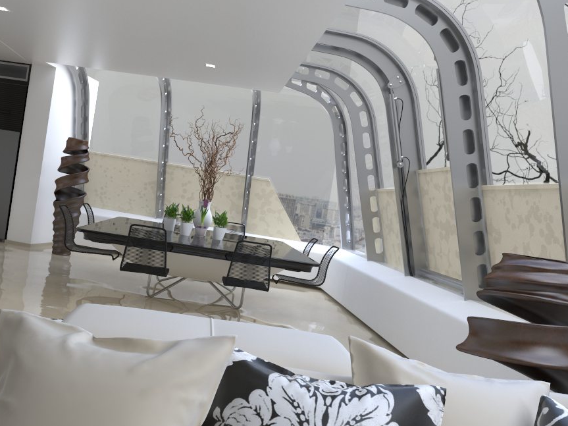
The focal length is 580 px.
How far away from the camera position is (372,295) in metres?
6.92

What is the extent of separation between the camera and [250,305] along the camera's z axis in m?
7.29

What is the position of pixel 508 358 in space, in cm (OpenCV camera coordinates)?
(102, 66, 267)

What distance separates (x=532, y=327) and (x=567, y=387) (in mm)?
627

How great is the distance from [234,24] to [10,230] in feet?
19.1

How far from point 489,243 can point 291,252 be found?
2528mm

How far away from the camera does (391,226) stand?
7732 mm

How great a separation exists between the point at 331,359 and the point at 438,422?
0.48 m

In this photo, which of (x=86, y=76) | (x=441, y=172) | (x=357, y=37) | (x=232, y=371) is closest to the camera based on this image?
(x=232, y=371)

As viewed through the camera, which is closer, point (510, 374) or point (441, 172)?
point (510, 374)

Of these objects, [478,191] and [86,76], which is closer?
[478,191]

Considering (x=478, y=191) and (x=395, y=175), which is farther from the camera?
(x=395, y=175)

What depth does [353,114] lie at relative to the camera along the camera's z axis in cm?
812

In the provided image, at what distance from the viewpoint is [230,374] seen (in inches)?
54.1

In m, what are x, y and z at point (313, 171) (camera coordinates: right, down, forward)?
(0.50, -0.70, 9.96)

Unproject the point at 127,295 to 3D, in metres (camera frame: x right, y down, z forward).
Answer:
(-1.79, 0.95, 6.59)

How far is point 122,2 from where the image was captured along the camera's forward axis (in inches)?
211

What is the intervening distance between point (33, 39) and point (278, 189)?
4.50 metres

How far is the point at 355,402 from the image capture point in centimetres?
130

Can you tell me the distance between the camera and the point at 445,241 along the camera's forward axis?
6.05 meters

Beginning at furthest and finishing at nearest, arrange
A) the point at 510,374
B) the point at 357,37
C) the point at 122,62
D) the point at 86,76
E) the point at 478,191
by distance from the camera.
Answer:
the point at 86,76 → the point at 122,62 → the point at 357,37 → the point at 478,191 → the point at 510,374

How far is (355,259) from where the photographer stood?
8.52 metres

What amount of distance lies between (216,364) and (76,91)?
31.2 feet
